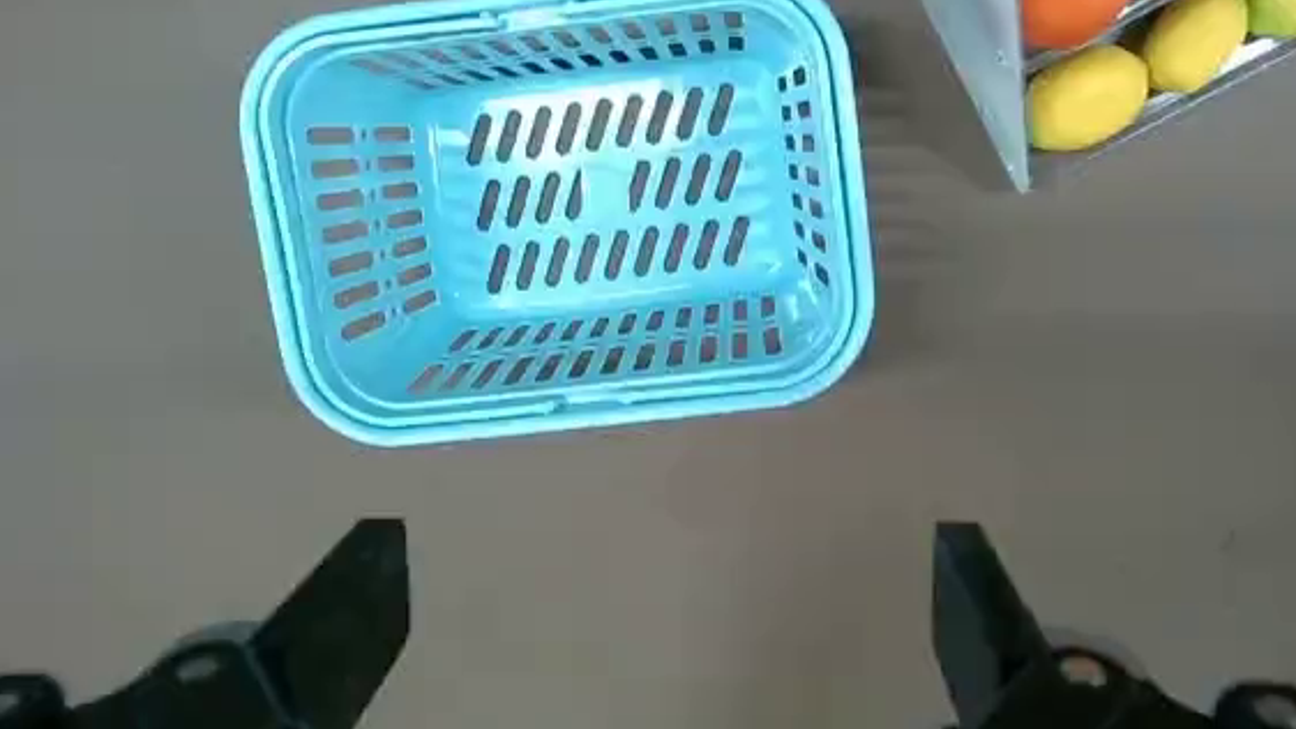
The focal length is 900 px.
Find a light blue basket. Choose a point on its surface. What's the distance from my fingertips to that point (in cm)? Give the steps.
Where the fingertips would meet: pixel (676, 536), depth ≈ 15.6 cm
Light blue basket: pixel (563, 204), depth ≈ 64.8 cm
Ahead = object depth - fingertip depth = 64.8 - 15.6 = 49.2 cm
Right of the fingertips ≈ -10.7 cm
Down from the fingertips ≈ -8.1 cm
Distance = sqrt(ahead^2 + right^2 + down^2) = sqrt(49.2^2 + (-10.7)^2 + (-8.1)^2) = 51.0 cm
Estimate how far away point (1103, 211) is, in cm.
64.1
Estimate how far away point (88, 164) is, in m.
0.65
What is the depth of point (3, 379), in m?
0.67
